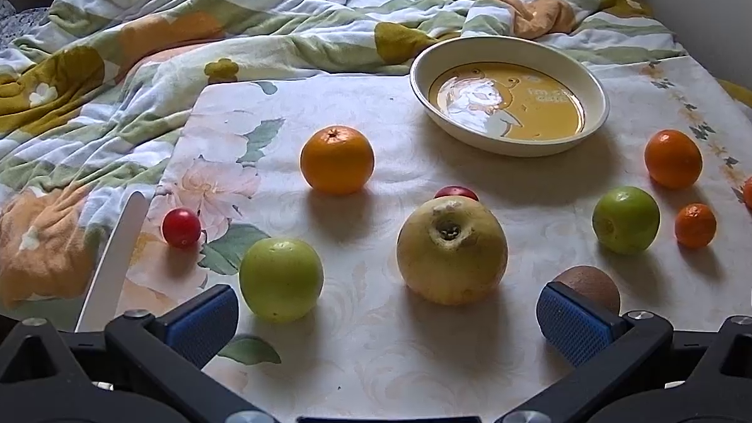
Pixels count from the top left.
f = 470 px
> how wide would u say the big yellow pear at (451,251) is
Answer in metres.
0.070 metres
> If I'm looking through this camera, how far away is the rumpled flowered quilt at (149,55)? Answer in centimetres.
87.8 centimetres
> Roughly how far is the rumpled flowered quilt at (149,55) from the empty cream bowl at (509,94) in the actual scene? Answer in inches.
30.3 inches
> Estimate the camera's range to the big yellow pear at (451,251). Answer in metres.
0.273 metres
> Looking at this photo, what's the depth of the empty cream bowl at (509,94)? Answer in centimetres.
47.5 centimetres
